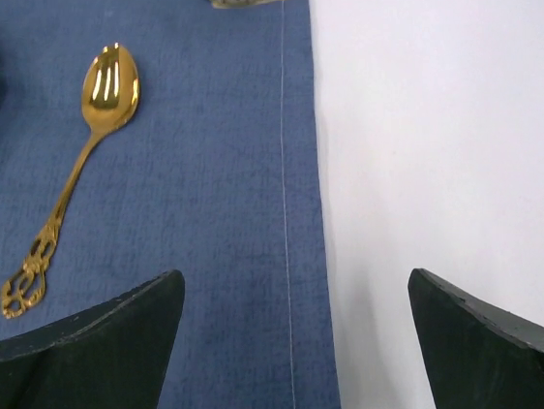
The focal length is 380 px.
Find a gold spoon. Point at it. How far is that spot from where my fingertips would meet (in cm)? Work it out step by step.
Where the fingertips would meet: at (296, 280), depth ~ 14.9 cm
Gold spoon: at (110, 89), depth ~ 22.1 cm
Forward = object depth - fingertip depth = 22.1 - 14.9 = 7.2 cm
Right of the fingertips ~ -11.1 cm
Down from the fingertips ~ -10.2 cm
Distance = sqrt(forward**2 + right**2 + down**2) = sqrt(7.2**2 + (-11.1)**2 + (-10.2)**2) = 16.7 cm
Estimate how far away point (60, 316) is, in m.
0.18
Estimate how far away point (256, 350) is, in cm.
17.7
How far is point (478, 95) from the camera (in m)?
0.26
